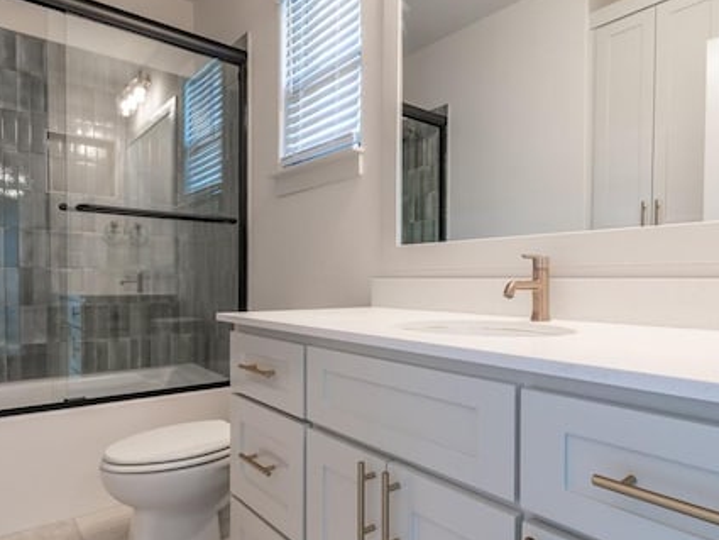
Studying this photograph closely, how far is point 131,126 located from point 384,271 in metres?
1.73

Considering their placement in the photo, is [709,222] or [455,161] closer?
[709,222]

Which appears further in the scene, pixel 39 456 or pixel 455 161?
pixel 39 456

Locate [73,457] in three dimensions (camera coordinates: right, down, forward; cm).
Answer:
(-115, 76, 199)

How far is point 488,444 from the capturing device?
2.21 feet

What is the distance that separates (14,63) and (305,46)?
166cm

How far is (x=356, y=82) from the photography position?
1.76 m

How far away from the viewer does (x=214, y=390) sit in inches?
94.0

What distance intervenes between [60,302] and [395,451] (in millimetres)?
2322

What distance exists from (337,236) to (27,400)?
1.59 meters

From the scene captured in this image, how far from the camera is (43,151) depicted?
2639 millimetres

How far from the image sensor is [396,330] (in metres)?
0.93

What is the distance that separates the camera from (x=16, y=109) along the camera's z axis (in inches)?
103

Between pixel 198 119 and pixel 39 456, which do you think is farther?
pixel 198 119

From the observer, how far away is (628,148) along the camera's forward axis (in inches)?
42.5

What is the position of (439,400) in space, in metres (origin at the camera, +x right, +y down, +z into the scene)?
(0.12, 0.20, 0.75)

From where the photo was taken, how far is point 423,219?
1.56 meters

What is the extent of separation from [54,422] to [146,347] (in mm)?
636

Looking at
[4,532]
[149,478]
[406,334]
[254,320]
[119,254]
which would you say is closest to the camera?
[406,334]

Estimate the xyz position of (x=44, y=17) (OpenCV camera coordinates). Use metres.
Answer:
(-1.62, -1.30, 2.60)

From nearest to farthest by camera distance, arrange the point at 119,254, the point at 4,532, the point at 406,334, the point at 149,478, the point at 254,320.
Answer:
the point at 406,334, the point at 254,320, the point at 149,478, the point at 4,532, the point at 119,254

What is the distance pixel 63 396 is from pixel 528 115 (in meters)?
2.11

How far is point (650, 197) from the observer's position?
40.6 inches
